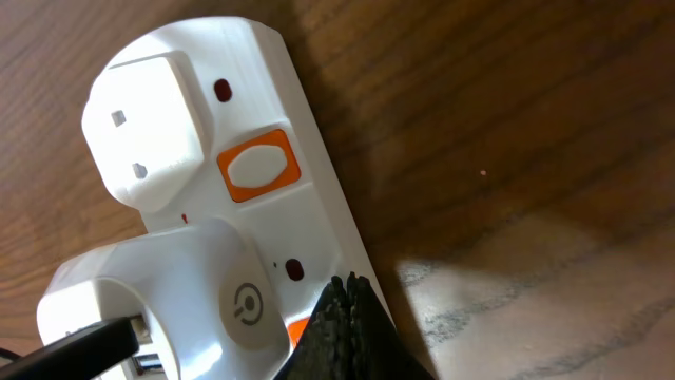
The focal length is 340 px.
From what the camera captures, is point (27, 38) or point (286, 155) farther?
point (27, 38)

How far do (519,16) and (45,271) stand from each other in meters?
0.265

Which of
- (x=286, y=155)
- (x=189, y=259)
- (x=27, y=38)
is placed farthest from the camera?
(x=27, y=38)

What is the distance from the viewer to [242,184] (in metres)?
0.099

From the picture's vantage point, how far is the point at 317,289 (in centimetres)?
9.9

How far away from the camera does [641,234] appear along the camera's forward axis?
0.279 ft

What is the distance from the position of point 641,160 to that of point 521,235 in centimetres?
3.3

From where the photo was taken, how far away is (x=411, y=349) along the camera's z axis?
0.116 m

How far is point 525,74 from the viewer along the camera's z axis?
3.48 inches

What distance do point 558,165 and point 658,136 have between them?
21 millimetres

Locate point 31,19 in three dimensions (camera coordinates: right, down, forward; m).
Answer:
(-0.146, -0.081, 0.163)

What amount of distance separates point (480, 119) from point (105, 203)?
17.1 centimetres

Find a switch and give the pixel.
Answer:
(296, 329)

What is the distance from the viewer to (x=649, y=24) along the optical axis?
7.8 cm

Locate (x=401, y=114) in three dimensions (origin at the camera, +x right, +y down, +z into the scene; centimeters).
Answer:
(2.0, -2.2, 10.3)

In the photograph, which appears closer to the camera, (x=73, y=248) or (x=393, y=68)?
(x=393, y=68)

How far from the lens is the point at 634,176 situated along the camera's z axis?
0.274 feet

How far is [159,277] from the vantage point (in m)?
0.075
